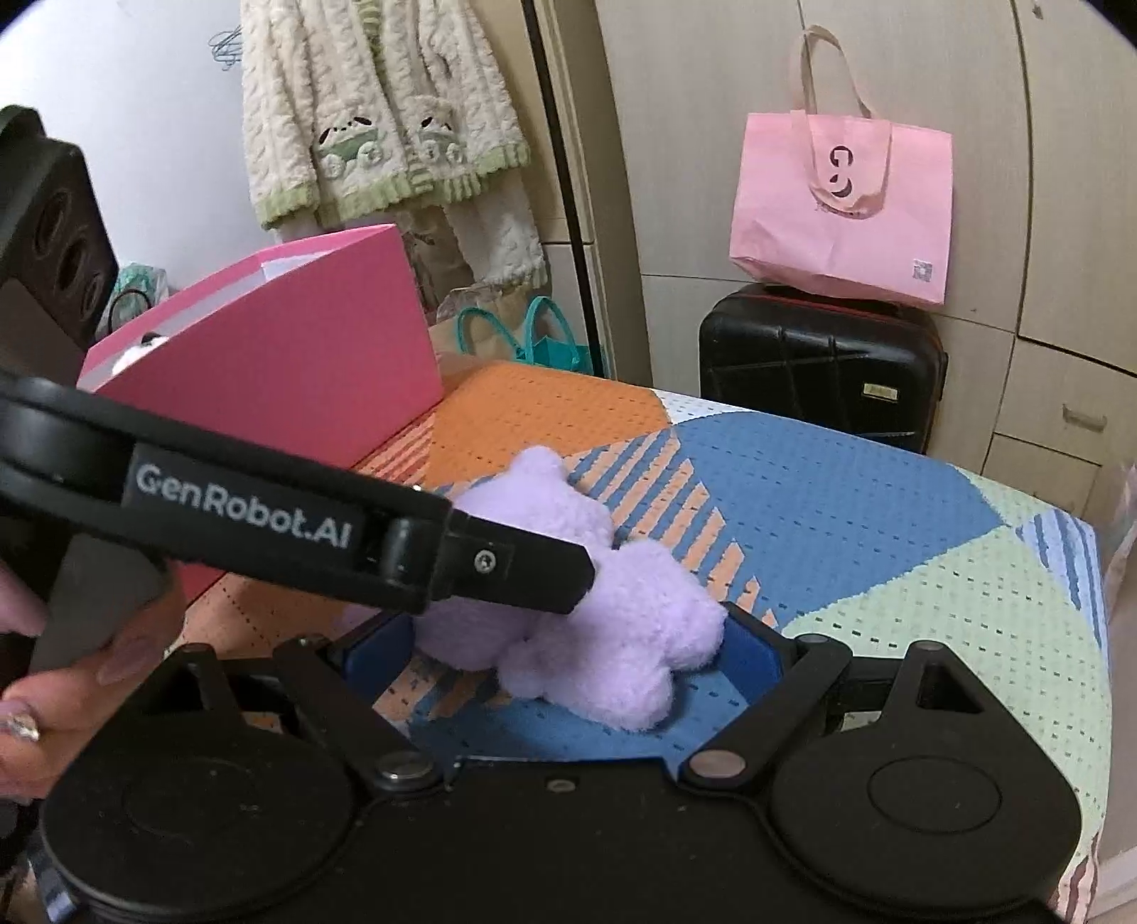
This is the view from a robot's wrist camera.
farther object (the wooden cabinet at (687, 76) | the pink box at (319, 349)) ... The wooden cabinet
